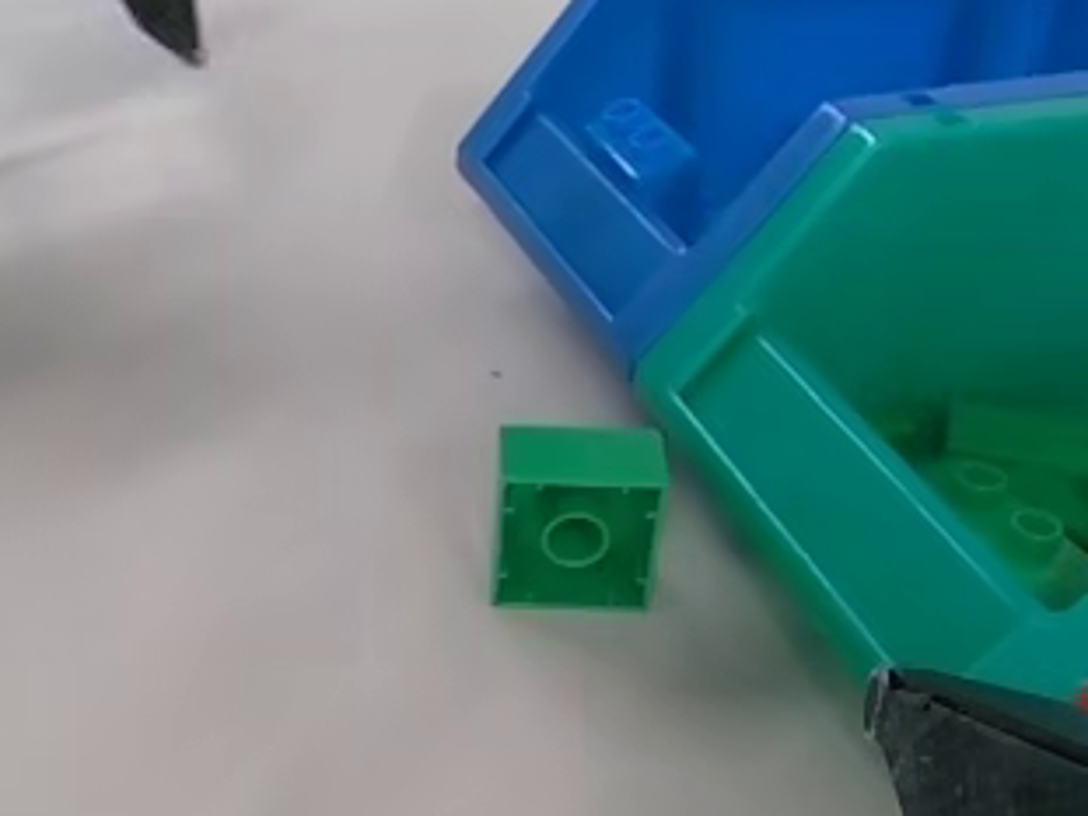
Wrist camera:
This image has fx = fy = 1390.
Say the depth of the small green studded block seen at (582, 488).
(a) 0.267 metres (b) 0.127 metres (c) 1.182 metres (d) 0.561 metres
(a)
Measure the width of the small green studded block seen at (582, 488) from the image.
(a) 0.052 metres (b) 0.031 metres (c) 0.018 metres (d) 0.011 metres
(b)
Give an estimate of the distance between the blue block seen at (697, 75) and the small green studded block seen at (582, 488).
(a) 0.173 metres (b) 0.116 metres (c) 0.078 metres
(a)
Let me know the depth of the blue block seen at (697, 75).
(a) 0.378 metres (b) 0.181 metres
(a)
